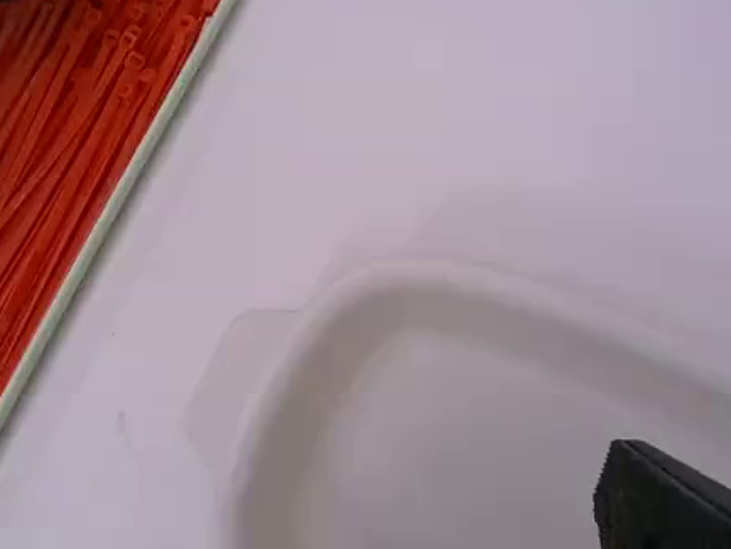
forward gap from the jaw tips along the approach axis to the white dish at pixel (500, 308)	12.8 centimetres
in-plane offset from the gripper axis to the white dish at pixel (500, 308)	7.5 centimetres right, 5.0 centimetres down
